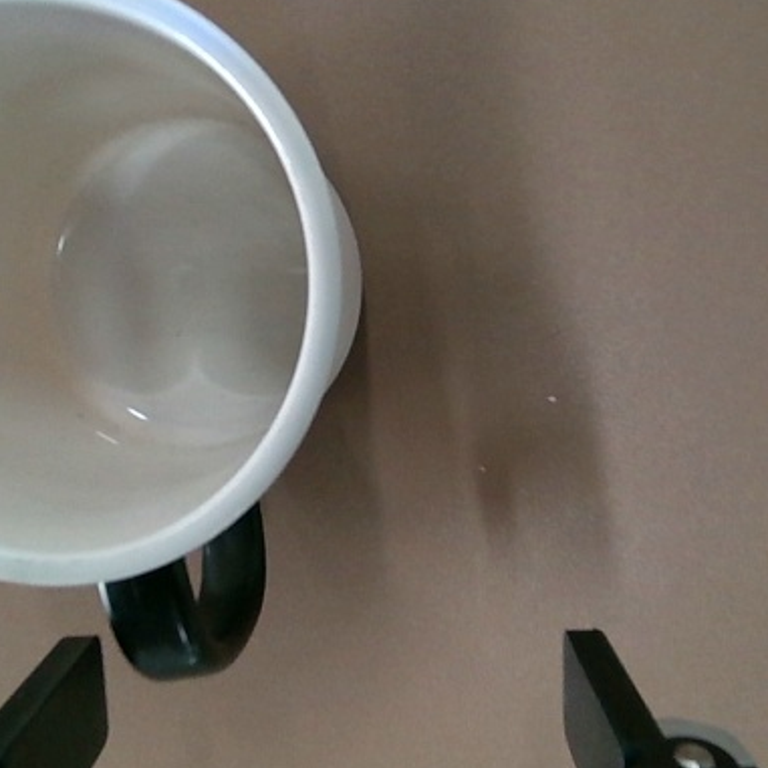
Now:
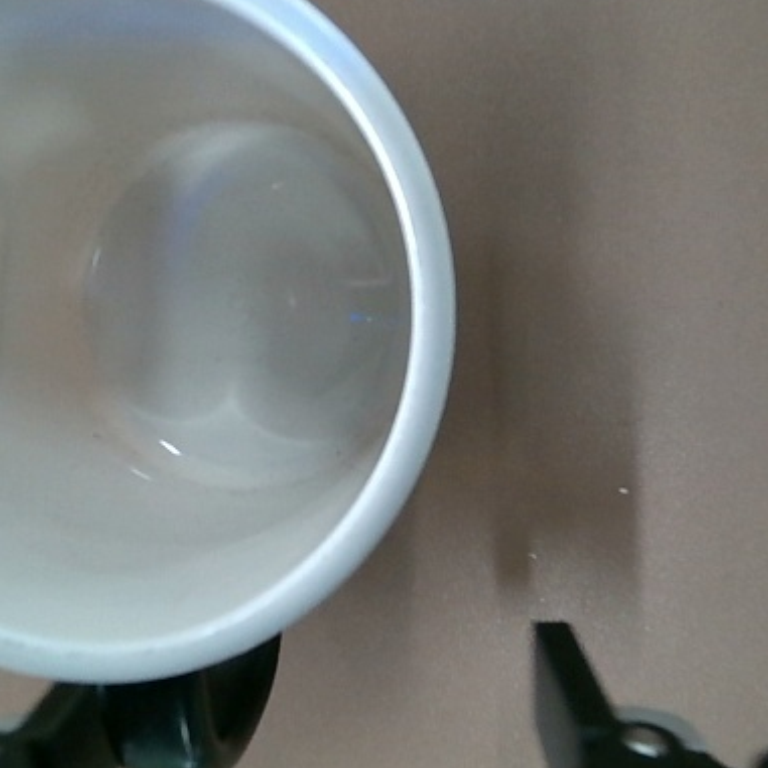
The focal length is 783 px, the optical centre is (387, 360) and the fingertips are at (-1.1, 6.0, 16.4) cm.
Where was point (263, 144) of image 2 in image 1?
[192, 138]
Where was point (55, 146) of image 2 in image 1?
[5, 163]
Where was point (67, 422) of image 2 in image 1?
[50, 401]
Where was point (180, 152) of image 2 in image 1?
[119, 154]
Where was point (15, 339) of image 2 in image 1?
out of view
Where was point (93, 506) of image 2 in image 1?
[81, 465]
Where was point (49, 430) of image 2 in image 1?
[34, 408]
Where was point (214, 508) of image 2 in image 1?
[190, 460]
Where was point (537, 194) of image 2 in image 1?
[443, 153]
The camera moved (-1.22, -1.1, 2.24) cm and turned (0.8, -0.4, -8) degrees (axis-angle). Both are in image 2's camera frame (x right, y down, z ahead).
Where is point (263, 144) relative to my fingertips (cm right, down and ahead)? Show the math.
In image 1: (192, 138)
Lens distortion: small
With the camera's turn undone = (192, 138) rotated by (-0.8, 0.4, 8) degrees = (230, 126)
Parallax in x = 230 − 263 = -33 px
Pixels from centre = 230 − 387 = -157 px
Depth = (focal length × move right − pixels from centre × move ahead) / parallax = (783 × (-1.22) − (-157) × 2.24) / (-33) = (-955.26 − (-351.68)) / (-33) = -603.58 / (-33) = 18.3 cm
Right of the camera = (x − centre x) × depth / focal length = (263 − 387) × 18.3 / 783 = -2.9 cm
Down from the camera = (y − centre y) × depth / focal length = (144 − 360) × 18.3 / 783 = -5.0 cm
From the fingertips = (right, down, depth) − fingertips = (-2.9, -5.0, 18.3) − (-1.1, 6.0, 16.4) = (-1.8, -11.0, 1.9) cm
Is that point where the fingertips would close? no
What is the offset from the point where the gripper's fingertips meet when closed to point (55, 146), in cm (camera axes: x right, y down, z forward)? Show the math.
In image 1: (5, 163)
Lens distortion: small
With the camera's turn undone = (5, 163) rotated by (-0.8, 0.4, 8) degrees = (43, 125)
Parallax in y = 125 − 146 = -21 px
Pixels from centre = 125 − 360 = -235 px
Depth = (focal length × move down − pixels from centre × move ahead) / parallax = (783 × (-1.1) − (-235) × 2.24) / (-21) = (-861.3 − (-526.4)) / (-21) = -334.9 / (-21) = 15.9 cm
Right of the camera = (x − centre x) × depth / focal length = (55 − 387) × 15.9 / 783 = -6.7 cm
Down from the camera = (y − centre y) × depth / focal length = (146 − 360) × 15.9 / 783 = -4.3 cm
From the fingertips = (right, down, depth) − fingertips = (-6.7, -4.3, 15.9) − (-1.1, 6.0, 16.4) = (-5.6, -10.3, -0.5) cm
Is that point where the fingertips would close? no
